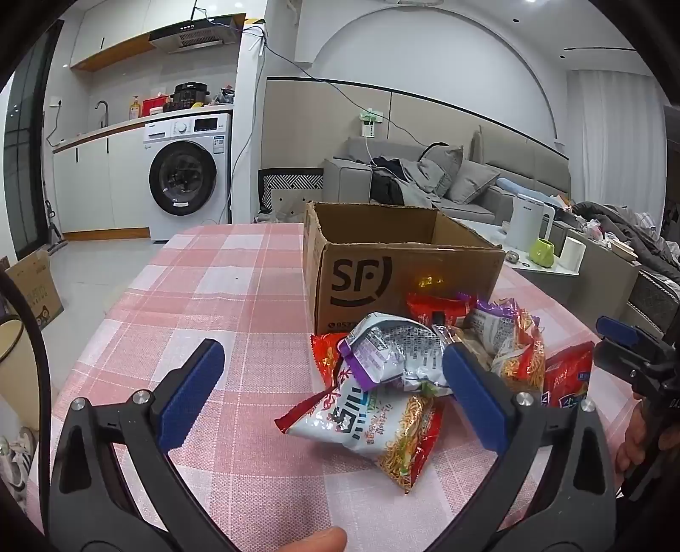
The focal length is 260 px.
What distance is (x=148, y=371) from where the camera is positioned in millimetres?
221

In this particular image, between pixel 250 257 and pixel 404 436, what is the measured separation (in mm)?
434

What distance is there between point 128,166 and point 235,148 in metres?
0.973

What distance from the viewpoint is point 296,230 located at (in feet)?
2.194

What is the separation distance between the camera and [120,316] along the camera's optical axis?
11.25 inches

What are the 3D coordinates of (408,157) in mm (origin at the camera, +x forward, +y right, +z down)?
(2302, 734, -1061)

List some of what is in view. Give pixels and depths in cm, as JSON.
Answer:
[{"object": "pink checked tablecloth", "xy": [221, 272], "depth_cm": 43.7}, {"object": "noodle bag", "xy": [383, 433], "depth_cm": 14.8}, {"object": "washing machine", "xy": [187, 174], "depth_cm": 177.9}, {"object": "grey sofa", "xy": [464, 211], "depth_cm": 181.6}, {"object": "open brown cardboard box", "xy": [404, 272], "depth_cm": 27.9}]

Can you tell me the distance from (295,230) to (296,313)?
354 millimetres

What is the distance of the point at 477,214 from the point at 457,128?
1.197 meters

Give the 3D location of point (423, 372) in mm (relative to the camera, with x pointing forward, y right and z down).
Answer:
(165, 64, 73)

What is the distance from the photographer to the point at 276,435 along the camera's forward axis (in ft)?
0.620

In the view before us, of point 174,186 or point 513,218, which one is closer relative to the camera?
point 513,218

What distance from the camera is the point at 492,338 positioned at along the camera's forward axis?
0.228 m

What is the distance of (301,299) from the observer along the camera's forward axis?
0.388 m

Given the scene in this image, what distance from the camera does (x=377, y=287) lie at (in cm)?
28.0

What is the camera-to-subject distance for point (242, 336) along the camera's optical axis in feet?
0.987

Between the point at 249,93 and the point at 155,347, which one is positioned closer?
the point at 155,347
